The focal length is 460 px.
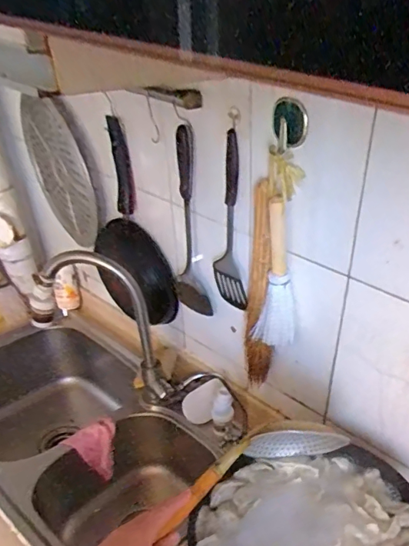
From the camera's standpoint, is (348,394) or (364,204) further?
(348,394)

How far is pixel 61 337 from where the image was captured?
4.250 feet

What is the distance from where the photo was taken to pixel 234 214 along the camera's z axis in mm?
818

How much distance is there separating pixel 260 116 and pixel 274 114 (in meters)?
0.029

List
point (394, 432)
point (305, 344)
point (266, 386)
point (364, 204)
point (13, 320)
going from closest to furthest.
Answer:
point (364, 204), point (394, 432), point (305, 344), point (266, 386), point (13, 320)

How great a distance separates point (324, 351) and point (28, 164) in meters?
0.847

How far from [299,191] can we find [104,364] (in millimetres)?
839

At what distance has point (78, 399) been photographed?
130.7 cm

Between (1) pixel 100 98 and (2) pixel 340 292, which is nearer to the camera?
(2) pixel 340 292

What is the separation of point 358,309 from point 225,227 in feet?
0.940

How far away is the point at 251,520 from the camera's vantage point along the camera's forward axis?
1.973 feet

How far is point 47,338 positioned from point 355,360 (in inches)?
33.68

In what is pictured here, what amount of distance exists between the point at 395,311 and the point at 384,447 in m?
0.268

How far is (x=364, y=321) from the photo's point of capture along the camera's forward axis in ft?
2.247

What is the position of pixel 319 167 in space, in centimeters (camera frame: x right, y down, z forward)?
(16.5, -13.9, 66.4)

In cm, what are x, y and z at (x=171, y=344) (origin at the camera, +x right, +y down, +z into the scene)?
(-6.8, 17.3, 108.7)

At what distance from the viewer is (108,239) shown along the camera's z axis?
43.24 inches

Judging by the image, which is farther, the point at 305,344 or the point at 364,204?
the point at 305,344

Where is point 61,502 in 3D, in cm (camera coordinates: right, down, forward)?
(-27.6, 45.6, 90.3)

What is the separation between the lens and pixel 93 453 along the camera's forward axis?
94.4cm

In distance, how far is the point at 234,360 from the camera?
103.9cm

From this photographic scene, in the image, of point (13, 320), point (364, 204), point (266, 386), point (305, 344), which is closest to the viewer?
point (364, 204)

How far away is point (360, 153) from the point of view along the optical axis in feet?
2.008
